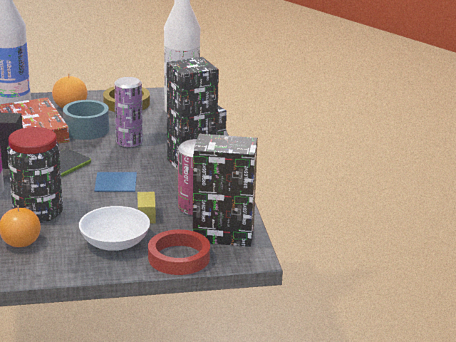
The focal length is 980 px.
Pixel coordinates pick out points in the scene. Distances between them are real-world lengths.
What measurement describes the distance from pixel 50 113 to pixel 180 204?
44.2cm

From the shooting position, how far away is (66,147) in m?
1.939

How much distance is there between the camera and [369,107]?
3693mm

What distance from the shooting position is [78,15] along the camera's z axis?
4.581m

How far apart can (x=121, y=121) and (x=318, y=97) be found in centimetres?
194.8

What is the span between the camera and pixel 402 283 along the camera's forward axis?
2.640 m

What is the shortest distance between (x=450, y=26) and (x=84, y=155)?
271.4 centimetres

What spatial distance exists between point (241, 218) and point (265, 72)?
244.4 cm

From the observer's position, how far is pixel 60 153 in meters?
1.897

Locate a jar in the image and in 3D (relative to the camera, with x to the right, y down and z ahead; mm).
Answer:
[35, 172], at (-319, 2, 1625)

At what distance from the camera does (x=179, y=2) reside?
1.995 m

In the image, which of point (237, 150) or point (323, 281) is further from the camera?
point (323, 281)

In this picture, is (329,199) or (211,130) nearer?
(211,130)

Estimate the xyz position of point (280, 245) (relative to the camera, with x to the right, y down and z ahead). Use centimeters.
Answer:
(15.0, 21.3, 279.7)

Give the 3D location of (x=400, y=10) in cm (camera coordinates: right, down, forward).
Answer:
(77.6, -72.2, 438.6)

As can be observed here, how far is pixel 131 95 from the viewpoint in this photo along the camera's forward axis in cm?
189.0

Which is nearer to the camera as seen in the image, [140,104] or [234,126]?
[140,104]

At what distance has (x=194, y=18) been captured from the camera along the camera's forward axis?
201.7 cm
